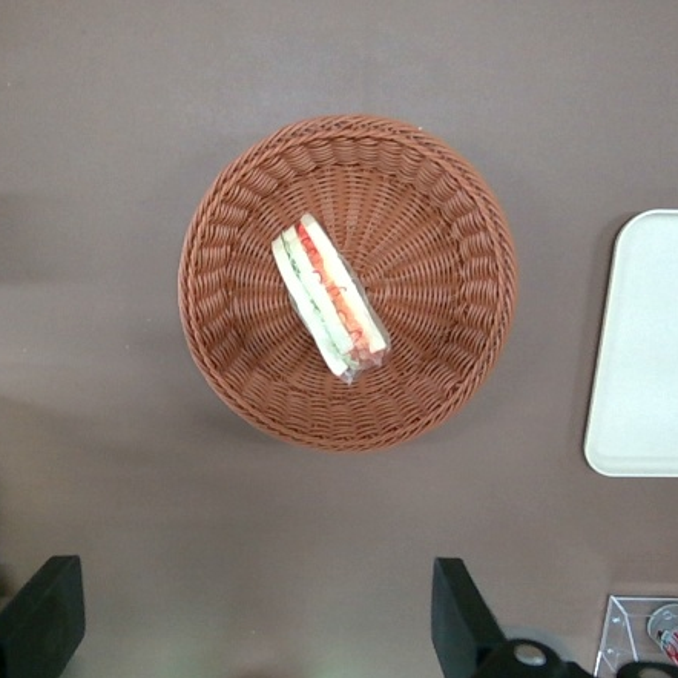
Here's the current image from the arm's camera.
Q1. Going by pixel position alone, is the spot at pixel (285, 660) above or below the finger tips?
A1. Below.

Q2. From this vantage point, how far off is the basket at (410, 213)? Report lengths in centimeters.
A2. Roughly 53.9 centimeters.

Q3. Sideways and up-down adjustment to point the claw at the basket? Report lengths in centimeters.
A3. 10.9 centimeters right, then 13.4 centimeters up.

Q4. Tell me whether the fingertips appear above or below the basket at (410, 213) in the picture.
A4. Below.

